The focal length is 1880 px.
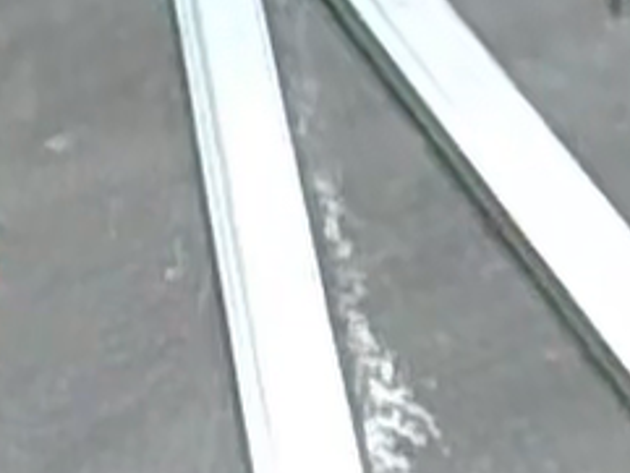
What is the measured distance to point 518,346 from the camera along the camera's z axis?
0.743 metres

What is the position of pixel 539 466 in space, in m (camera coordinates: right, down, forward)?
(0.084, 0.086, 0.700)

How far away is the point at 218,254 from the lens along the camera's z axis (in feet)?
2.454

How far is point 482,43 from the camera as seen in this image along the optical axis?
2.766ft

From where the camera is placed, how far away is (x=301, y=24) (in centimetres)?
86.1

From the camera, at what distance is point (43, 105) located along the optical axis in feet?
2.729

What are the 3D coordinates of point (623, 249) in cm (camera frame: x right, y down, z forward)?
(12.3, 0.5, 75.2)

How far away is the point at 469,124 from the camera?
2.643ft

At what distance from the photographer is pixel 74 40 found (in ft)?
2.849

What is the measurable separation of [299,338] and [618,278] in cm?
13.1

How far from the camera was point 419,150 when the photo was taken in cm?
80.7

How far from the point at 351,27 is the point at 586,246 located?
0.165 m

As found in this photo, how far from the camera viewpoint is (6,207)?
774 millimetres

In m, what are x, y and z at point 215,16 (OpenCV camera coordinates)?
(-0.044, -0.097, 0.837)

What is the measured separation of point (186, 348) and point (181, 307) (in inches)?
0.81
